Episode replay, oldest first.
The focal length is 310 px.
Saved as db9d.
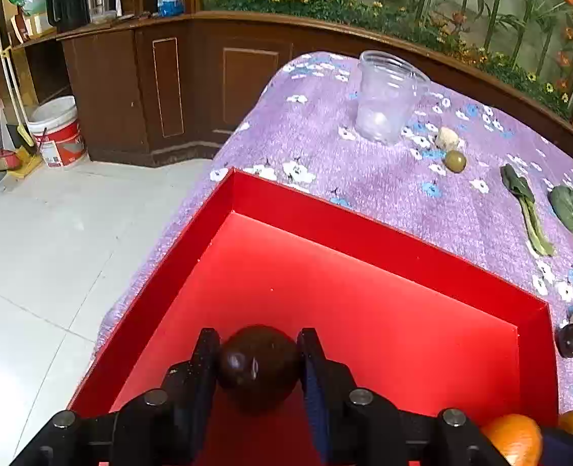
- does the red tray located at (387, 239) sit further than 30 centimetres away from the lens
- Nope.
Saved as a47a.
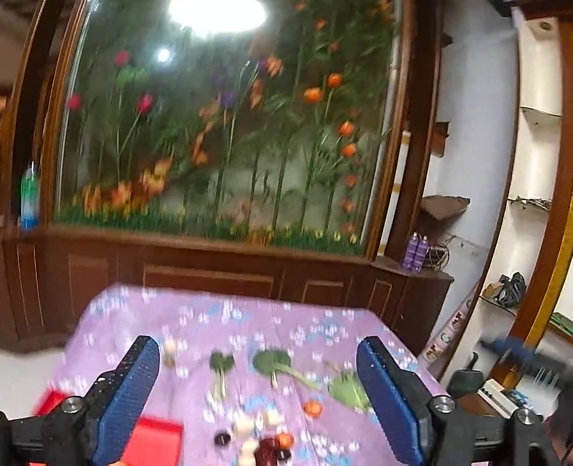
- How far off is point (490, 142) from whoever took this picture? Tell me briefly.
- I'd estimate 164.8 centimetres.
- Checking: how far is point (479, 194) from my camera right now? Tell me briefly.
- Roughly 173.3 centimetres.
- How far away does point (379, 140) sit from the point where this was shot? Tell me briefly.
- Depth: 173.3 centimetres.
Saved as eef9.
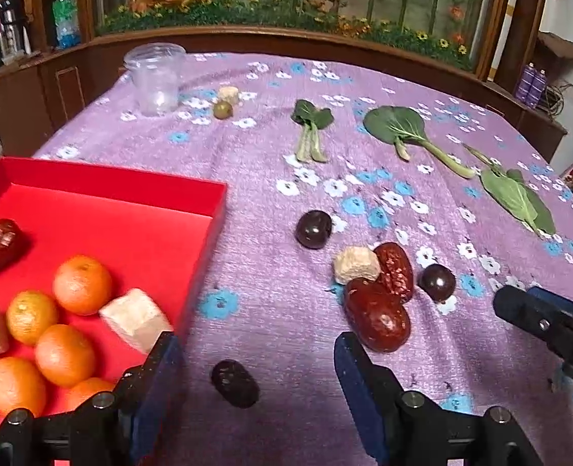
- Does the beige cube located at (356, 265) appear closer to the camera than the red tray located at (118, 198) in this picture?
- Yep.
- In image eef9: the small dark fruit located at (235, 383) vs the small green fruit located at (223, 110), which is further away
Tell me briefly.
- The more distant is the small green fruit.
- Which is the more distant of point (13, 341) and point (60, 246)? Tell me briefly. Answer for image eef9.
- Point (60, 246) is farther.
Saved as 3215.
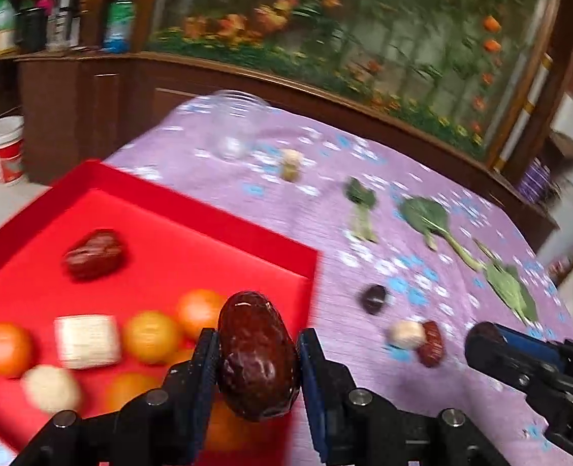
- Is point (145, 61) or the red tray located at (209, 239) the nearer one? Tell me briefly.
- Looks like the red tray located at (209, 239).
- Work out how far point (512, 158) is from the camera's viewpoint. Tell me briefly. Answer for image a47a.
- That's 120.5 centimetres.
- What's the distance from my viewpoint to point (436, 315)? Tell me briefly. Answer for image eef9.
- About 19.8 centimetres from the camera.
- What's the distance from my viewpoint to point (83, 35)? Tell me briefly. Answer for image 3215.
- Approximately 105.2 centimetres.
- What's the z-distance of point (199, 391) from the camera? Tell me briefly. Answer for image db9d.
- About 8.1 centimetres from the camera.
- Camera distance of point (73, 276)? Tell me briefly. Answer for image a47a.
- It's 133.2 centimetres away.
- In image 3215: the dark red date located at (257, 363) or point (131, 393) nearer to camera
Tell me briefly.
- The dark red date located at (257, 363), it seems.
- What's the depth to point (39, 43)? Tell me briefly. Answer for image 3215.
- About 92.3 centimetres from the camera.
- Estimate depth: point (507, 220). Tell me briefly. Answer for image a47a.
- 131.1 centimetres, roughly.
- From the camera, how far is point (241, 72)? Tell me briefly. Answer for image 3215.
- About 117.3 centimetres.
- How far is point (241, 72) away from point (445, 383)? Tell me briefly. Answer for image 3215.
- 127.7 centimetres
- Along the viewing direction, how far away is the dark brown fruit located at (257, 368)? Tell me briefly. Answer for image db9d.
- It's roughly 9.7 centimetres from the lens.
